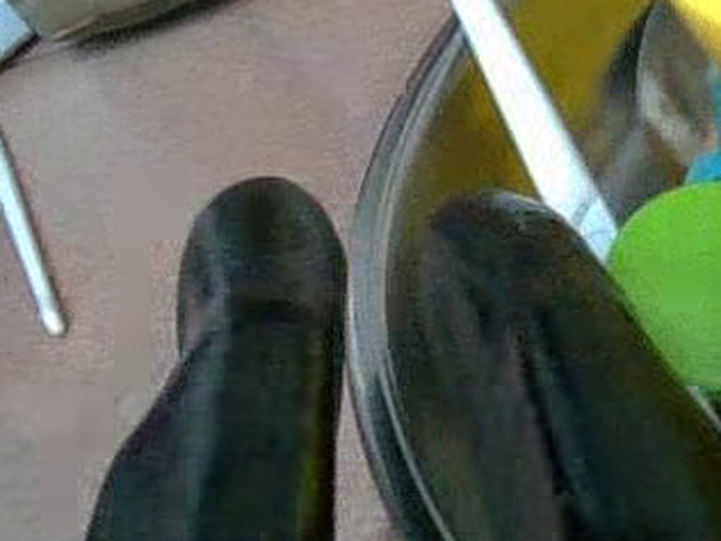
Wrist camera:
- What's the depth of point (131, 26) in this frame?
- about 298 mm
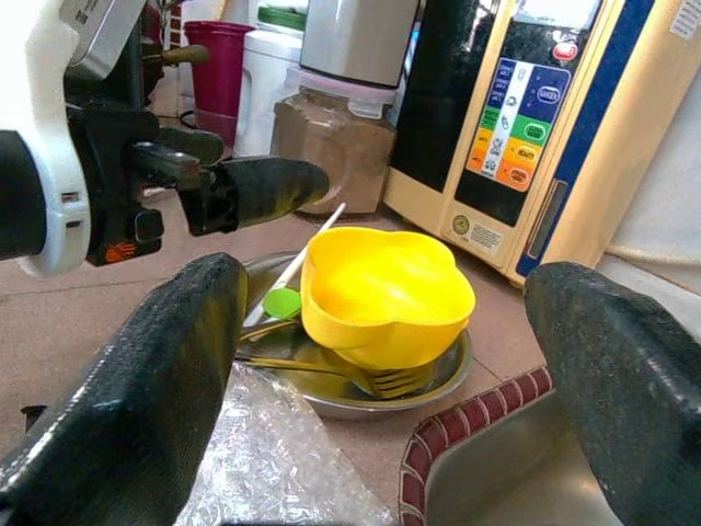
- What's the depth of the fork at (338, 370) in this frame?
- about 244 mm
